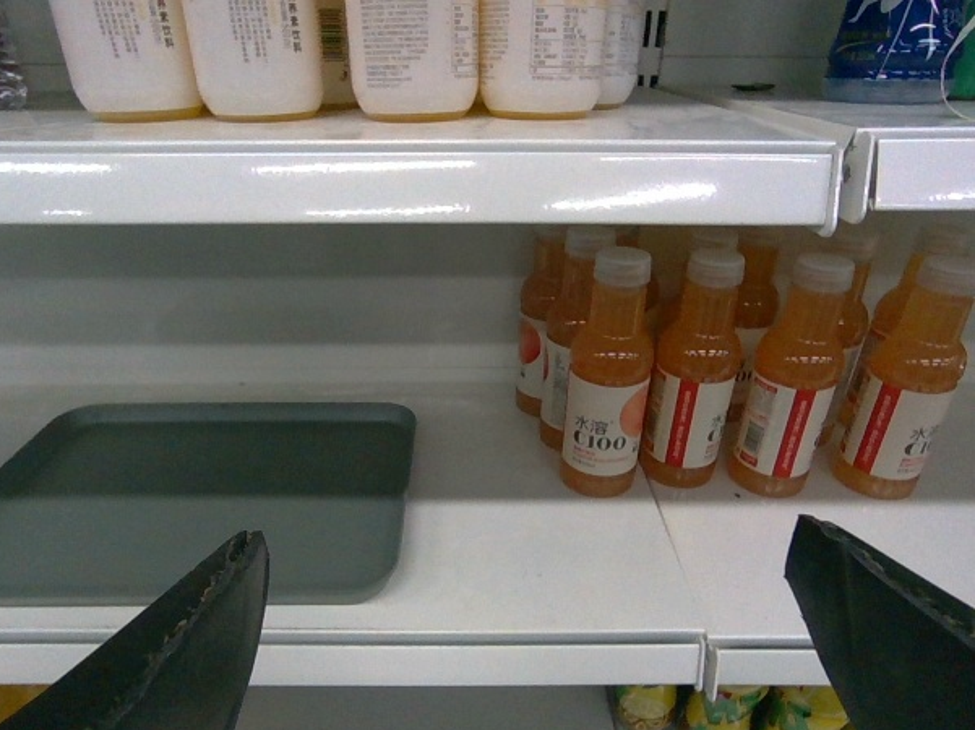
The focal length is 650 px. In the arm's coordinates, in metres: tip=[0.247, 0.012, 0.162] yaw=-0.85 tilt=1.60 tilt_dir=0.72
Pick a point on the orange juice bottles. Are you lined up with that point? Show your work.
Orange juice bottles: at (701, 382)
Going straight down, the gripper lands: below the picture
Gap right in the picture: about 0.160 m
Gap up in the picture: about 0.359 m
Picture right, in the arm's axes = (cos(yaw), sin(yaw)) = (cos(-0.85), sin(-0.85)) = (0.660, -0.751)
Picture up, in the arm's axes = (-sin(yaw), cos(yaw)) = (0.751, 0.660)
Move = gap right * picture right + gap up * picture up = 0.160 * (0.660, -0.751) + 0.359 * (0.751, 0.660) = (0.375, 0.117) m
Target = tip + move = (0.247, 0.012) + (0.375, 0.117) = (0.622, 0.129) m
Distance to move = sqrt(0.375^2 + 0.117^2) = 0.393 m
Lined up (within 0.02 m)? 0.393 >= 0.02, so no
